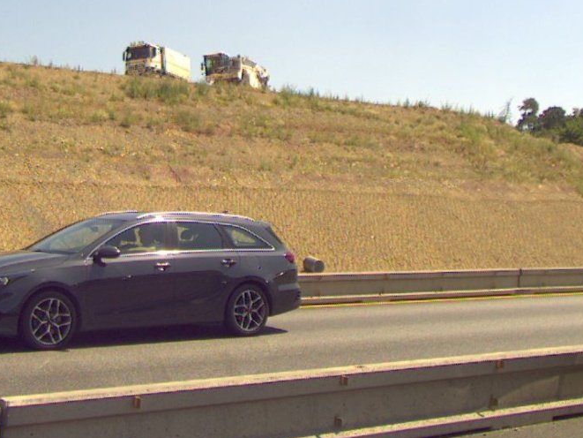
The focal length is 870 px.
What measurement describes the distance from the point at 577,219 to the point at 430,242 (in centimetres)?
1677

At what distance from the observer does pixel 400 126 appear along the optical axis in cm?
7435

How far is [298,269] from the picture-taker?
11.3 meters

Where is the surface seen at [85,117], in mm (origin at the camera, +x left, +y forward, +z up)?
(12906, 53217, 6103)

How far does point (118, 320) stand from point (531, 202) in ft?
184

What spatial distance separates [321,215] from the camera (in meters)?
48.2

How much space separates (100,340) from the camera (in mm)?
9308

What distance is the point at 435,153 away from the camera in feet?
237

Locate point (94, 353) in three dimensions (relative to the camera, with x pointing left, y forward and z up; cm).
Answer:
(195, 846, -128)

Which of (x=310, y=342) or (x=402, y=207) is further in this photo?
(x=402, y=207)

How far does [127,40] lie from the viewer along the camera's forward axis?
68380mm

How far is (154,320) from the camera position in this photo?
10143mm

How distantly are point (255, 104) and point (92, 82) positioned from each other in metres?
13.3

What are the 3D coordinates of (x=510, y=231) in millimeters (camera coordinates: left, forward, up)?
(-13259, 56421, -735)

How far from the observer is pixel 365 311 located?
13.2m

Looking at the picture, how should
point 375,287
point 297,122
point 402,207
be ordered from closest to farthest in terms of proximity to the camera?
point 375,287 < point 402,207 < point 297,122

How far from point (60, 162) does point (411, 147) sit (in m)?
35.7

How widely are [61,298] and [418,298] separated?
7.69 metres

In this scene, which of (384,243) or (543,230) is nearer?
(384,243)

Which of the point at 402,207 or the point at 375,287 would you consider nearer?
the point at 375,287

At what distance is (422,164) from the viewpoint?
68.9m

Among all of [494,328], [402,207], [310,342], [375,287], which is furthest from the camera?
[402,207]

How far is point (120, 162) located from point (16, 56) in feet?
59.7
